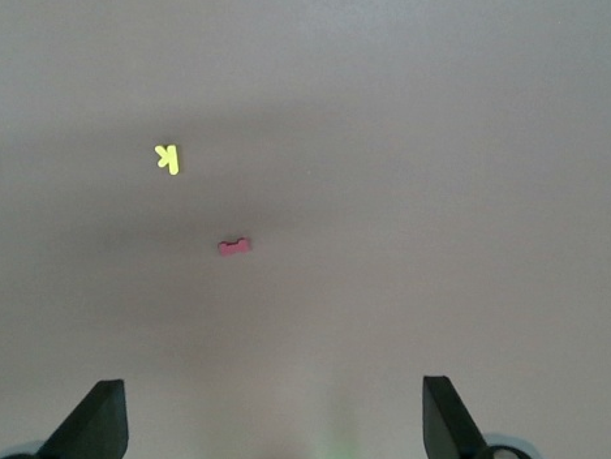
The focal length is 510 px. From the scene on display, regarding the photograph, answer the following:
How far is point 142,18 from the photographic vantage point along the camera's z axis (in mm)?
517

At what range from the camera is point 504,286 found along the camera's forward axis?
2.091 ft

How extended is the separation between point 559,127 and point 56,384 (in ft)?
2.305

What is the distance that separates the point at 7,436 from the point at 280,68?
0.612 meters

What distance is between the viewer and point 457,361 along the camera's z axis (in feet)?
2.212

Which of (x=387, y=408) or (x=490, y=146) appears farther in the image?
(x=387, y=408)

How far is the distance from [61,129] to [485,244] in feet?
1.678

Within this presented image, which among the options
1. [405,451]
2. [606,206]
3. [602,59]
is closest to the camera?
[602,59]

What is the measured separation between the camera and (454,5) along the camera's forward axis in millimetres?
521

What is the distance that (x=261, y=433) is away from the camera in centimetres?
70.5

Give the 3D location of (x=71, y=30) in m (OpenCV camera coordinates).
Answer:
(-0.248, -0.210, 0.519)

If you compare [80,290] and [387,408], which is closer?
[80,290]

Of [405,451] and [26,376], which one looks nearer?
[26,376]

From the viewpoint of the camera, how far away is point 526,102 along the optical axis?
1.830 ft

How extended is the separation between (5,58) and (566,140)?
62.9 centimetres

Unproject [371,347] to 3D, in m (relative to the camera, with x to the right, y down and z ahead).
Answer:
(0.086, 0.152, 0.662)

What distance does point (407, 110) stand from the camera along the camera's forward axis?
1.829 ft

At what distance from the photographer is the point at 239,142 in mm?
565

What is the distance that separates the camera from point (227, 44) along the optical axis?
52.8cm

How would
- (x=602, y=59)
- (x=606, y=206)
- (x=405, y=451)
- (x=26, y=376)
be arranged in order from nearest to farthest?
(x=602, y=59)
(x=606, y=206)
(x=26, y=376)
(x=405, y=451)

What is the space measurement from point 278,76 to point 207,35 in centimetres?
8.5

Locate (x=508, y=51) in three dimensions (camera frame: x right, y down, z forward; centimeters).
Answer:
(22.2, -19.5, 53.8)

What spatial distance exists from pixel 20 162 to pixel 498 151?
0.547m
